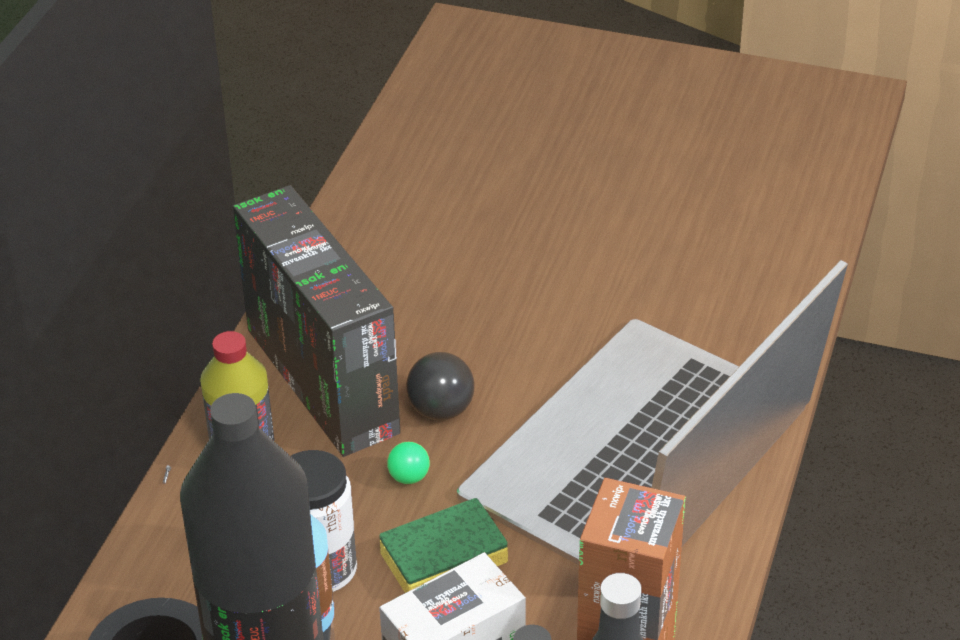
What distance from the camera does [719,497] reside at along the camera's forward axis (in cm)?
188.2

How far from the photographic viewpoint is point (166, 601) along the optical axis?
1758mm

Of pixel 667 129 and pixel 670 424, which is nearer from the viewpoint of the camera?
pixel 670 424

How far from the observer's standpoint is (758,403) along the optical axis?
6.020 ft

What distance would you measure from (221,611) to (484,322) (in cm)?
72.3

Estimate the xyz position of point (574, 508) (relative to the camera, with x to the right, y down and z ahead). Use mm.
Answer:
(87, 174, 1880)

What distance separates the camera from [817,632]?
2992 millimetres

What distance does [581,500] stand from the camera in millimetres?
1888

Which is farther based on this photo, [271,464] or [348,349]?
[348,349]

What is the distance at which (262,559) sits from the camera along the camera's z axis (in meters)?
1.39

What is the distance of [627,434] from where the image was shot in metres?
1.95

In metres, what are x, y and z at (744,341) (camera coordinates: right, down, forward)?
(0.269, 0.022, 2.067)

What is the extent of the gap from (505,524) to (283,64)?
93.47 inches

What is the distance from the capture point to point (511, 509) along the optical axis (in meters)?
1.88

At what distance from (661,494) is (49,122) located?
1.00 metres

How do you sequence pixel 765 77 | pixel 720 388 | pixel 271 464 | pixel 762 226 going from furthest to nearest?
pixel 765 77 → pixel 762 226 → pixel 720 388 → pixel 271 464

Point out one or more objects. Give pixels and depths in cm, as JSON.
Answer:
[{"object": "bottle", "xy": [250, 533], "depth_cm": 136.8}, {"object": "ball", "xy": [440, 386], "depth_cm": 194.3}]

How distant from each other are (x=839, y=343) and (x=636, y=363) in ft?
4.93
